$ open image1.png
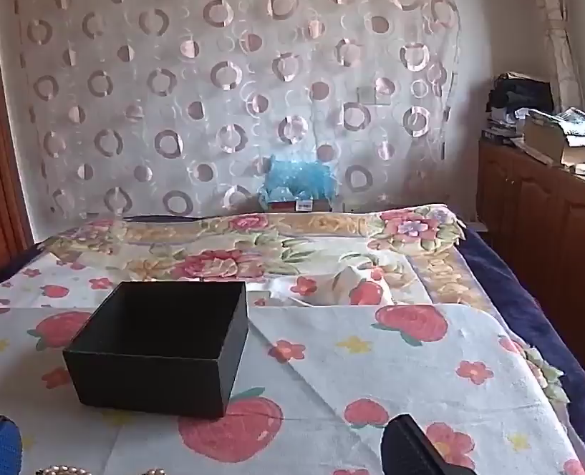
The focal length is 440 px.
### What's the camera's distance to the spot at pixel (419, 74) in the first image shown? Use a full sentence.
The distance from the camera to the spot at pixel (419, 74) in the first image shown is 2.05 m.

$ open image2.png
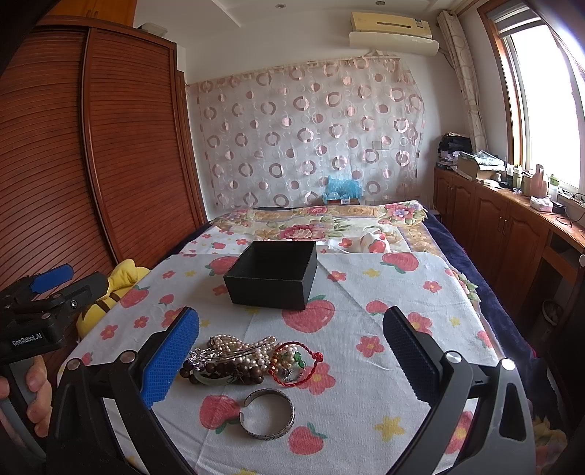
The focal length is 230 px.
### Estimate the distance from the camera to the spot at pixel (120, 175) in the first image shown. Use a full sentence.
The distance from the camera to the spot at pixel (120, 175) in the first image shown is 2.18 m.

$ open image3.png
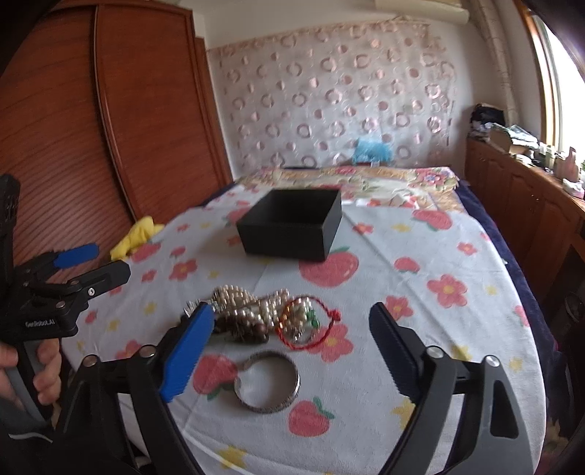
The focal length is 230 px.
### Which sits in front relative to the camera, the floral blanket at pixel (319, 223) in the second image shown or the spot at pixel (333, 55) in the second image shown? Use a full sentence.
Of the floral blanket at pixel (319, 223) in the second image shown and the spot at pixel (333, 55) in the second image shown, the camera is closer to the floral blanket at pixel (319, 223) in the second image shown.

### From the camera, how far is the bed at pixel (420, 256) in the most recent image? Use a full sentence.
The bed at pixel (420, 256) in the most recent image lies at roughly 0.27 m from the camera.

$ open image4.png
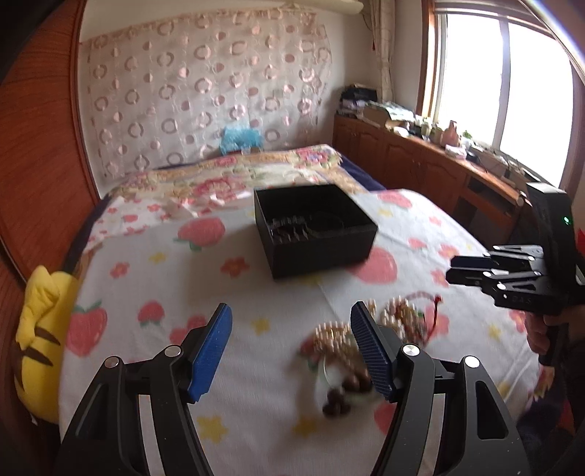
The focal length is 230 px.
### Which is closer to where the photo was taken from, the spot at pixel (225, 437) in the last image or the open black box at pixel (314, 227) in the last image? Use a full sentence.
Depth-wise, of the spot at pixel (225, 437) in the last image and the open black box at pixel (314, 227) in the last image, the nearer is the spot at pixel (225, 437) in the last image.

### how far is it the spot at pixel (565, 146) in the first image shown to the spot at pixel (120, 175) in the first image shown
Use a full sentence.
The distance separating the spot at pixel (565, 146) in the first image shown and the spot at pixel (120, 175) in the first image shown is roughly 2.09 m.

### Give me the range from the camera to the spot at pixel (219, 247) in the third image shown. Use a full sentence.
The spot at pixel (219, 247) in the third image shown has a depth from the camera of 0.37 m.

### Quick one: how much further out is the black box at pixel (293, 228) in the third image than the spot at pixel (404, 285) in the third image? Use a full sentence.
Taking the spot at pixel (404, 285) in the third image as the reference, the black box at pixel (293, 228) in the third image is farther away by 0.04 m.

